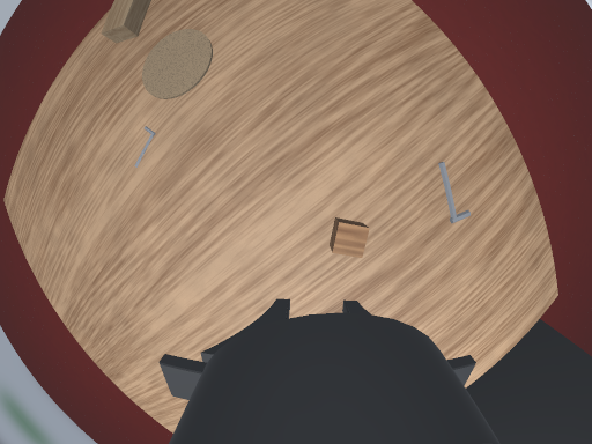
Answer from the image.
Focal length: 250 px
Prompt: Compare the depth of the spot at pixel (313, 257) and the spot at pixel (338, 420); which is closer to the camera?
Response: spot at pixel (338, 420)

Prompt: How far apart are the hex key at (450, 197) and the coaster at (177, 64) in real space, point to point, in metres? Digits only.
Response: 0.323

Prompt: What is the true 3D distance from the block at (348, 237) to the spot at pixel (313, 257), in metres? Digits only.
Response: 0.048

